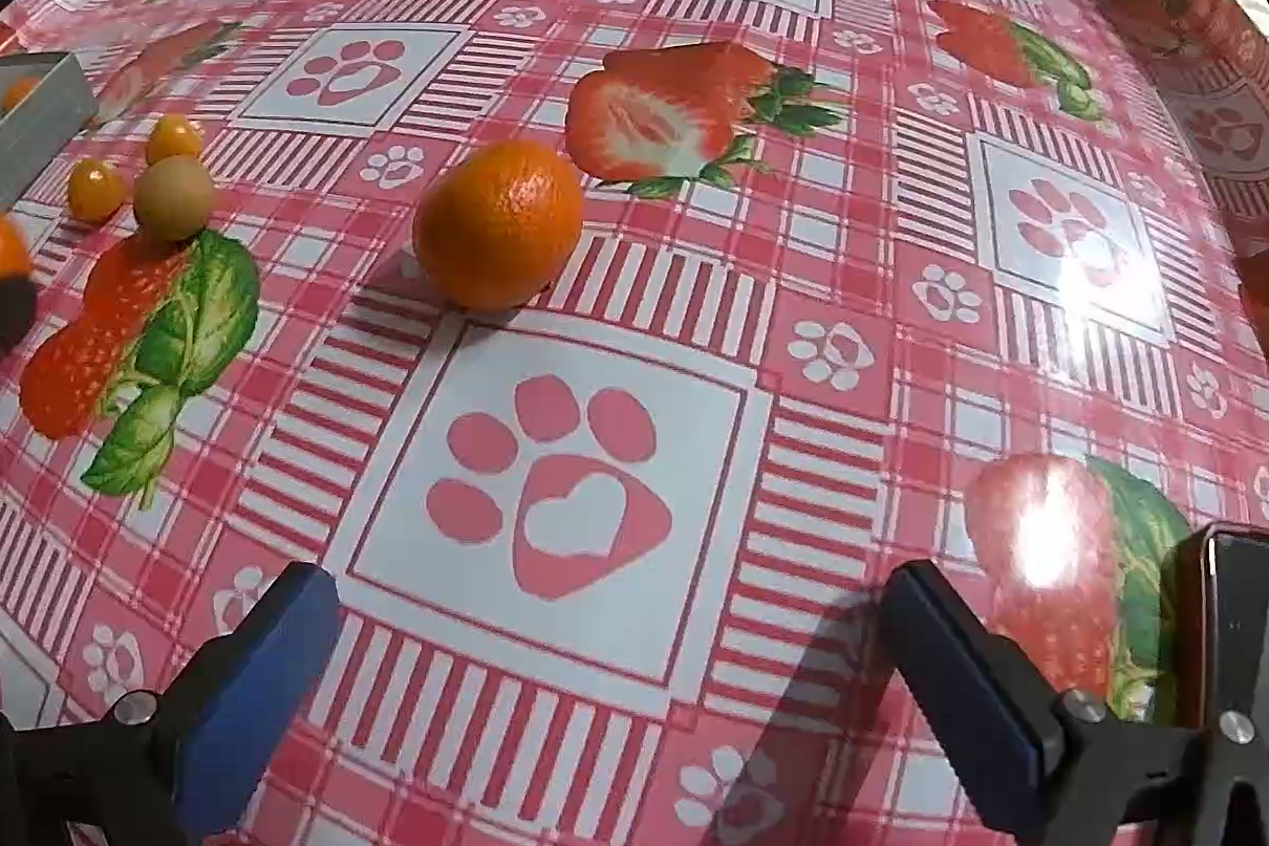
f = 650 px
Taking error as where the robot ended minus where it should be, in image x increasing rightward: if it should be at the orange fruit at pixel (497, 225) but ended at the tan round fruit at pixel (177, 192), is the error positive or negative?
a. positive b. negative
b
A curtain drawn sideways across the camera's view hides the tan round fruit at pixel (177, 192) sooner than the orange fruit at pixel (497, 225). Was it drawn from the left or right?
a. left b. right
a
